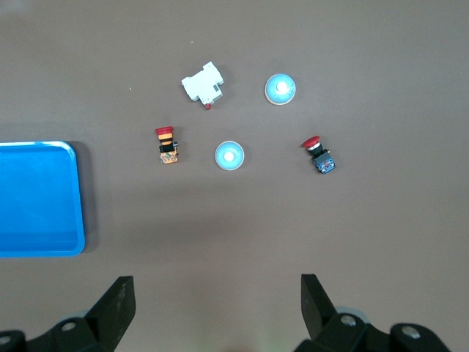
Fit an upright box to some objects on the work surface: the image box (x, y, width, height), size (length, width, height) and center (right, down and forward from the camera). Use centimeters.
1. blue round disc: [265, 73, 31, 32], [6.0, 5.9, 4.2], [9.4, -17.9, 58.7] cm
2. toy figure: [303, 136, 33, 38], [8.1, 3.9, 3.1], [18.0, -4.5, 60.7] cm

